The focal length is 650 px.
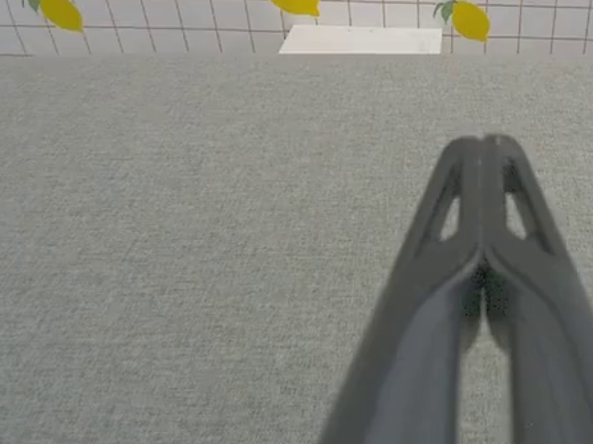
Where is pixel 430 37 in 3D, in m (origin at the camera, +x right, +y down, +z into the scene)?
(0.180, -0.256, 0.869)

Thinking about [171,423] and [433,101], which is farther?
[433,101]

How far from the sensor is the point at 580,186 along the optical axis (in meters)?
0.271

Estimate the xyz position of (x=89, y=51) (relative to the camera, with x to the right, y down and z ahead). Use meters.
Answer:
(-0.299, -0.255, 1.016)

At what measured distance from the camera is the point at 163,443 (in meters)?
0.221

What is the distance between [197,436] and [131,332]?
5.1cm

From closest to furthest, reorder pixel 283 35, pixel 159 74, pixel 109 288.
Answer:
pixel 109 288
pixel 159 74
pixel 283 35

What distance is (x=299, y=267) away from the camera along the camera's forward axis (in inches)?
10.38

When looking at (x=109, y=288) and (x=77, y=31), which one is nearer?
(x=109, y=288)

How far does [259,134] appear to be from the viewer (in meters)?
0.340

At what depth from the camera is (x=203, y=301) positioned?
10.22 inches

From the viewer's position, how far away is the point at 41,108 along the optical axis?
1.309 ft

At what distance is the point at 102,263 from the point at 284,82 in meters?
0.153

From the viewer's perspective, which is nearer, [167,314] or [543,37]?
[167,314]

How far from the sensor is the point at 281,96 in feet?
1.215

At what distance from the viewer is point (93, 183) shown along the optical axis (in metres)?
0.328

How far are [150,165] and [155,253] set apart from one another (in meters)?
0.065

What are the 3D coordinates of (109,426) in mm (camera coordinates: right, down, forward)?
(-55, 61, 229)

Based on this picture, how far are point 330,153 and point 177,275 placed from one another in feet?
0.302

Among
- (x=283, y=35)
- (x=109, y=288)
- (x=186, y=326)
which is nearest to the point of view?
(x=186, y=326)

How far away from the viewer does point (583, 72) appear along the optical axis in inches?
14.05

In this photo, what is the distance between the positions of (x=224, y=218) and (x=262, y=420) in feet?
0.325
